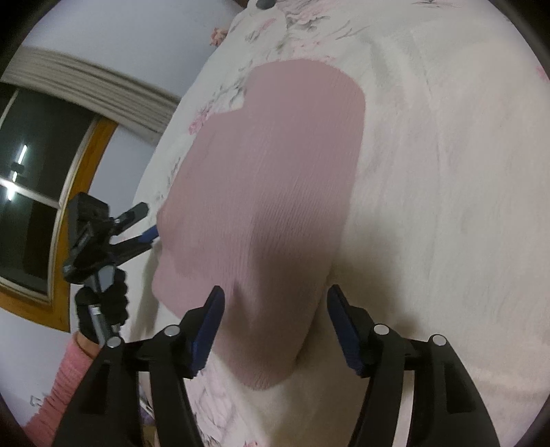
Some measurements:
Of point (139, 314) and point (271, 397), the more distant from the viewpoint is point (139, 314).
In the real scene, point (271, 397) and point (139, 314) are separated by 15 inches, point to point.
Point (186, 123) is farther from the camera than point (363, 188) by 16 inches.
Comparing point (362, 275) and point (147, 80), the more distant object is point (147, 80).
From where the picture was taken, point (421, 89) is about 5 inches away.
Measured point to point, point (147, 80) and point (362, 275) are 60 inches apart.
